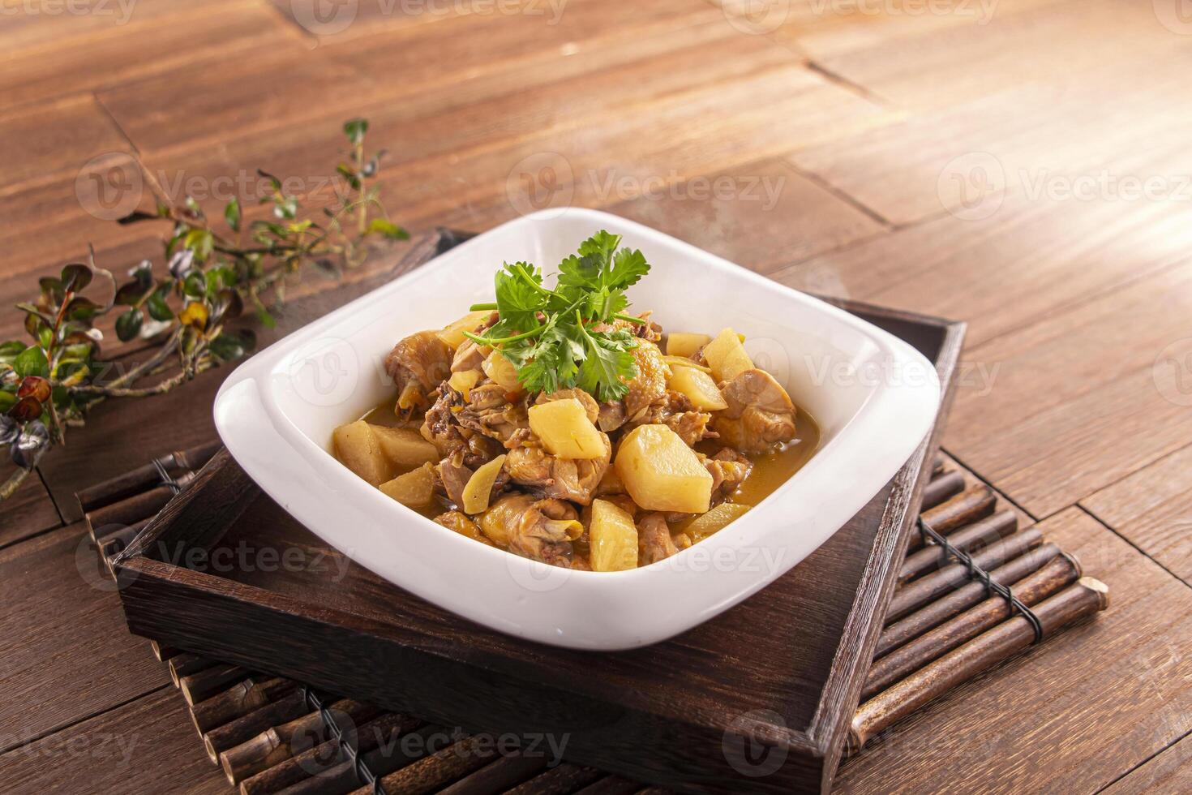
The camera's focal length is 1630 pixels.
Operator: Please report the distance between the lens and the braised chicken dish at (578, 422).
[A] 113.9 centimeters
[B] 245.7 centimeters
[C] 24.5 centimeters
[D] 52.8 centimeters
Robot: [D]
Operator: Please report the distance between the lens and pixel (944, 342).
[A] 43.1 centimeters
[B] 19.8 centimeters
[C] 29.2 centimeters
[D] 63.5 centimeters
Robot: [D]
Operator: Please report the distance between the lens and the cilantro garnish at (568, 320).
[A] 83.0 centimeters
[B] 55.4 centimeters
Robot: [B]
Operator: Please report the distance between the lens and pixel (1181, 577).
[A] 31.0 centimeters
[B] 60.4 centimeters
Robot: [B]
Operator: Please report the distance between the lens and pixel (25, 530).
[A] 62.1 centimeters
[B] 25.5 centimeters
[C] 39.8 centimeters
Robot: [A]
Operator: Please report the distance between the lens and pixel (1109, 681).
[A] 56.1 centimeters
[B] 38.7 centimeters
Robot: [A]
